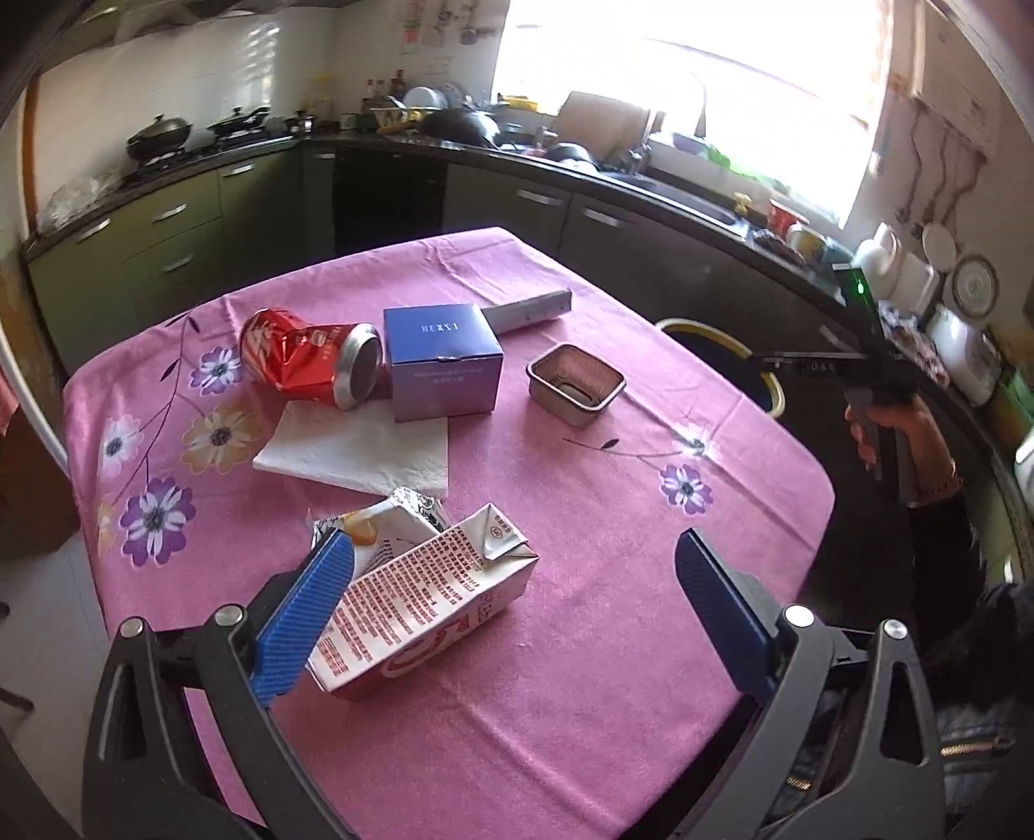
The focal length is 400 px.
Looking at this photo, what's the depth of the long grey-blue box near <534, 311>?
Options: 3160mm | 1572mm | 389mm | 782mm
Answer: 389mm
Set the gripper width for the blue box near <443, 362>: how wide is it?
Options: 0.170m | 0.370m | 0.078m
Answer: 0.078m
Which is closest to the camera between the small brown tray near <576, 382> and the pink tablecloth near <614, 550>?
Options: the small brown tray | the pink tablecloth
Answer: the pink tablecloth
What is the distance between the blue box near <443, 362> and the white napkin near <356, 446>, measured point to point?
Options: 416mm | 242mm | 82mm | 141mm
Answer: 82mm
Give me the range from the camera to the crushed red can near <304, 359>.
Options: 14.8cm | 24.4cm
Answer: 24.4cm
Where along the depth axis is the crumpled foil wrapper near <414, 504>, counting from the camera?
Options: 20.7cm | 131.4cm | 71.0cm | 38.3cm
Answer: 20.7cm
